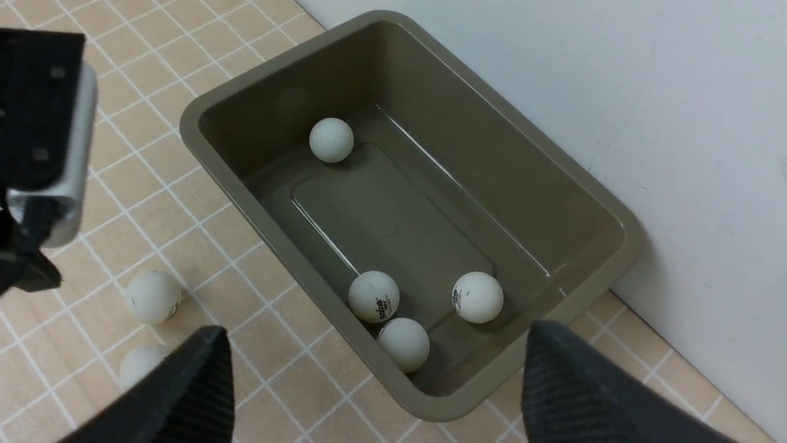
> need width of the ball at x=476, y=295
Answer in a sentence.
My estimate is 0.039 m.
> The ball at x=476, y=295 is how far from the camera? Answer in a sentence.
That's 0.476 m.
